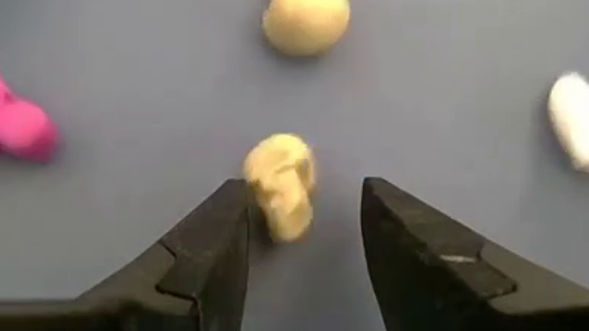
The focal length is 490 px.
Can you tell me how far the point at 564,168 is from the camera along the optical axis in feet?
0.438

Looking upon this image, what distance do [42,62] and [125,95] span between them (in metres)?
0.024

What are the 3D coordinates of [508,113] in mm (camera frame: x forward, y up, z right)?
(137, 15, 58)

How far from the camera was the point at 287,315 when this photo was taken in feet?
0.354

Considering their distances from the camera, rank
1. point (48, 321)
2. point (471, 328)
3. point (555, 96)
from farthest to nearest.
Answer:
point (555, 96) → point (471, 328) → point (48, 321)

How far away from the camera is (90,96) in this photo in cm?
11.8

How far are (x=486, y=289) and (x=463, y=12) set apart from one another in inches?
4.24

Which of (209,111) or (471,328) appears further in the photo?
(209,111)

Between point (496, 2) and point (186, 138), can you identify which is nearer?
point (186, 138)

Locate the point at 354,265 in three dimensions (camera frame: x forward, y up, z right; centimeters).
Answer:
(11.4, -2.3, 1.3)

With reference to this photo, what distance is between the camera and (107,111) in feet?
0.385

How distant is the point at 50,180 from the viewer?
0.109 m

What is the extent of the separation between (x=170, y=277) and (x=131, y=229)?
4.8cm

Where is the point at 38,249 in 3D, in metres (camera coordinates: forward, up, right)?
(0.103, -0.018, -0.056)

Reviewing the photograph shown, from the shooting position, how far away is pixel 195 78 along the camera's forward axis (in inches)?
4.92

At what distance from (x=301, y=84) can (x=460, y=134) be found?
0.044 metres

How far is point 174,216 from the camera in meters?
0.111

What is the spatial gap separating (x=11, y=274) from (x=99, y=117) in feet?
0.133

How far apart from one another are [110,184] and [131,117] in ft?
0.059

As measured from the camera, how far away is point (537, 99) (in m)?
0.141

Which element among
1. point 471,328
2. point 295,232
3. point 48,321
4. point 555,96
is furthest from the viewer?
point 555,96

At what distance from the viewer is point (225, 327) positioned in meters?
0.077

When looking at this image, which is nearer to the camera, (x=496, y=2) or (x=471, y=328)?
(x=471, y=328)
